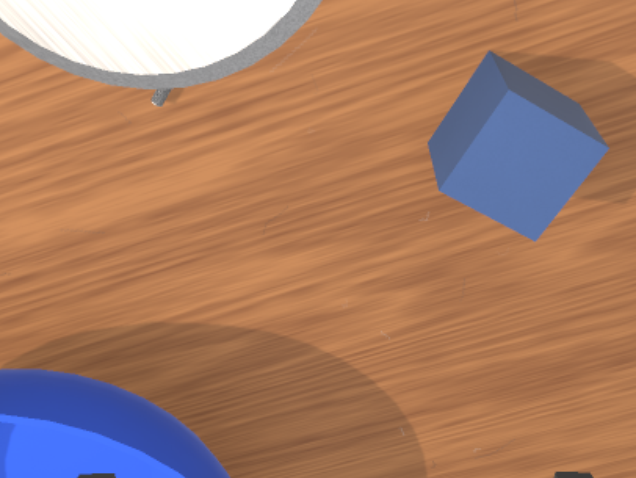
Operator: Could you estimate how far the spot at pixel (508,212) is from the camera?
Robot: About 0.245 metres.
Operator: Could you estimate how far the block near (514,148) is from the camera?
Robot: About 0.235 metres.
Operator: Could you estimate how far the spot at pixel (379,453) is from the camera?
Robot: About 0.339 metres.
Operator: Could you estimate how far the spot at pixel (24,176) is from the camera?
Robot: About 0.280 metres.
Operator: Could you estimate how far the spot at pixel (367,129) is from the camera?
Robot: About 0.270 metres.
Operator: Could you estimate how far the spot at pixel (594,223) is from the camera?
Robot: About 0.285 metres.
